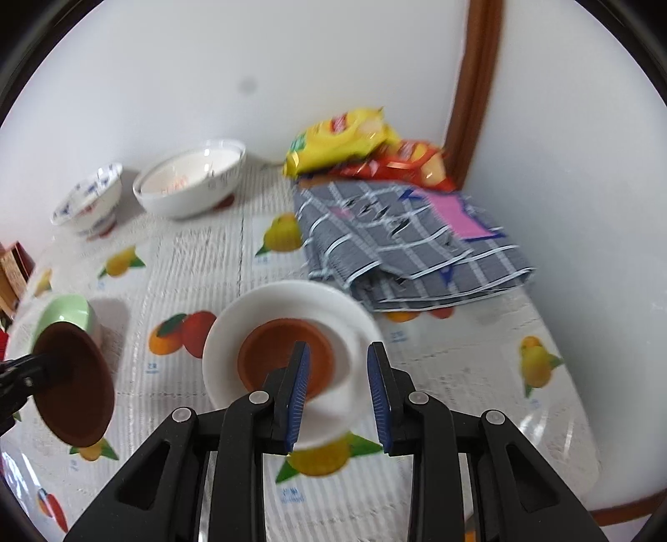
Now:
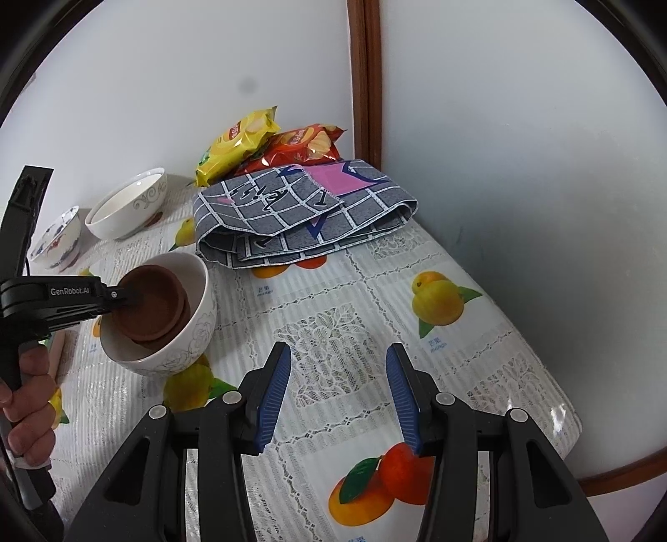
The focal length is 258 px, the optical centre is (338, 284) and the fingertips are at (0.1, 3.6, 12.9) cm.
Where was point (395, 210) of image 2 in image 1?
[520, 275]
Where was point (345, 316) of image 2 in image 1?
[476, 376]
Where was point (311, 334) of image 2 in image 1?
[450, 392]
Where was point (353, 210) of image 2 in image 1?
[480, 263]
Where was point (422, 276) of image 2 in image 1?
[526, 340]
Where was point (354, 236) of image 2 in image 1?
[481, 292]
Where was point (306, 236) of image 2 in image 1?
[439, 282]
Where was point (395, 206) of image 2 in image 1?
[521, 272]
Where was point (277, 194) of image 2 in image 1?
[400, 220]
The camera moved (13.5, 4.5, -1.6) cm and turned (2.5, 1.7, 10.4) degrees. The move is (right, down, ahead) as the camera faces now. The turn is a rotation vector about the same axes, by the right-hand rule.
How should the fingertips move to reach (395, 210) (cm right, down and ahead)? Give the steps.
Same point in image 1: (520, 275)
Lens distortion: too large to triangulate
Depth by eye ~ 28.7 cm
Right of the camera ~ 6.6 cm
Down from the camera ~ -8.6 cm
From the fingertips = (right, down, depth) - fingertips = (6.6, -8.6, 28.7) - (0.1, 3.6, 12.9) = (6.5, -12.2, 15.8) cm
Would closing now pinch that exact spot? no
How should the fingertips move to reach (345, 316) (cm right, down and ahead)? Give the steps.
Same point in image 1: (476, 376)
Lens distortion: too large to triangulate
Depth by eye ~ 23.1 cm
Right of the camera = (x - centre x) * depth / focal length = (345 - 338) * 23.1 / 258 = 0.6 cm
Down from the camera = (y - centre y) * depth / focal length = (316 - 284) * 23.1 / 258 = 2.9 cm
From the fingertips = (right, down, depth) - fingertips = (0.6, 2.9, 23.1) - (0.1, 3.6, 12.9) = (0.5, -0.7, 10.2) cm
Would closing now pinch that exact spot? no
